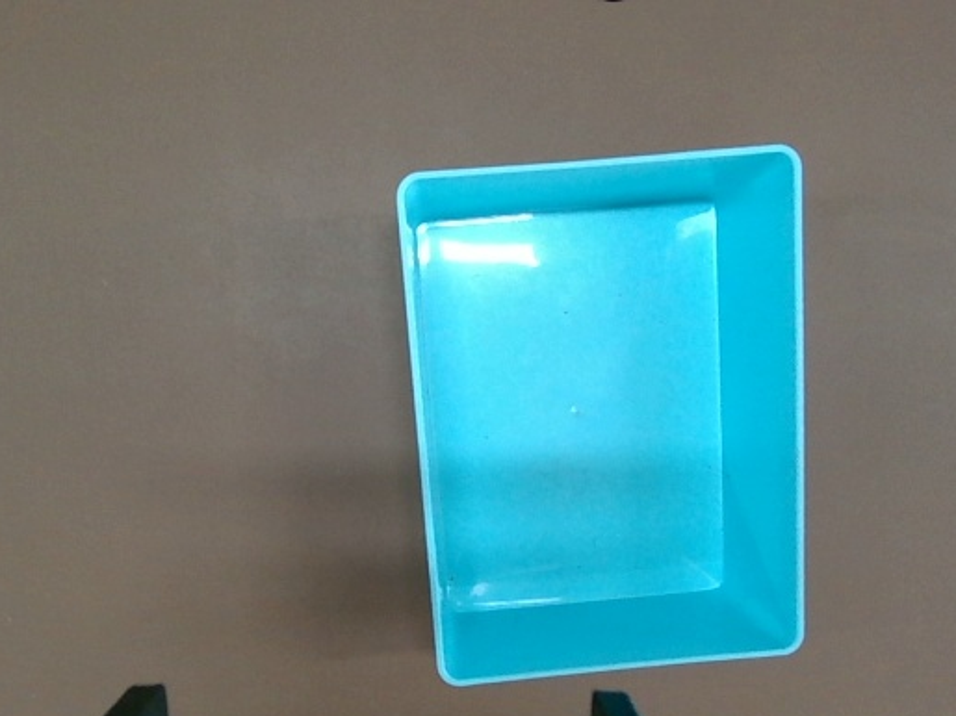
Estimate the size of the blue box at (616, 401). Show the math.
Actual span ≈ 31.8 cm
Opposite edges: (596, 161), (638, 664)
Apparent span = √((638 − 596)² + (664 − 161)²) = 505 px
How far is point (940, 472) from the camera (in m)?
0.553
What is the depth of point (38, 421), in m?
0.532
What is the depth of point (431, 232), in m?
0.519
